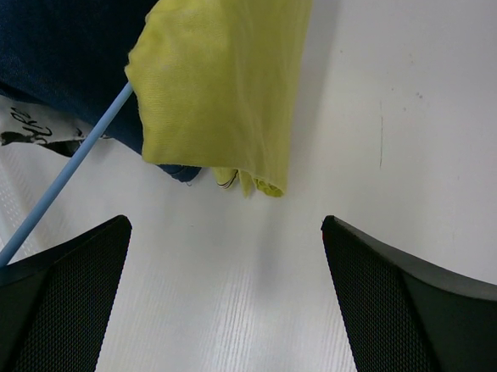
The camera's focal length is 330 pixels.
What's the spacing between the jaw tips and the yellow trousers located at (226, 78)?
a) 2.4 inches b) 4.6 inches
a
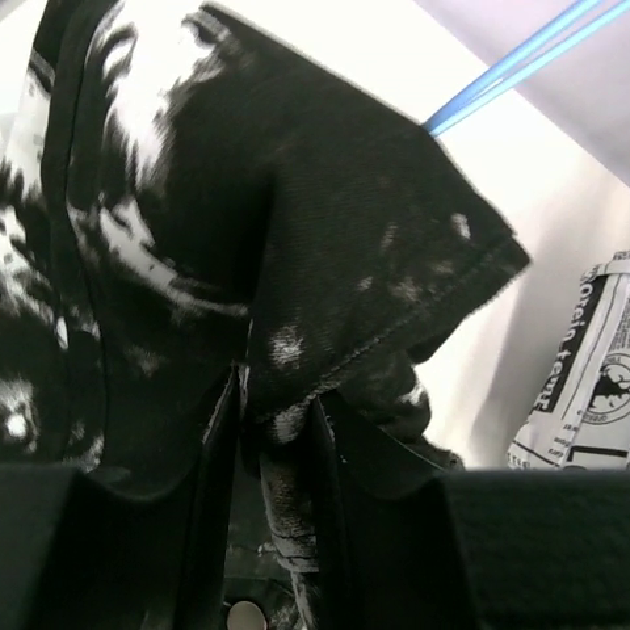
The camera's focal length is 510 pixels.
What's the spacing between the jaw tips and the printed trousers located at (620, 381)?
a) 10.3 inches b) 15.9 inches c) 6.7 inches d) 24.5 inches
a
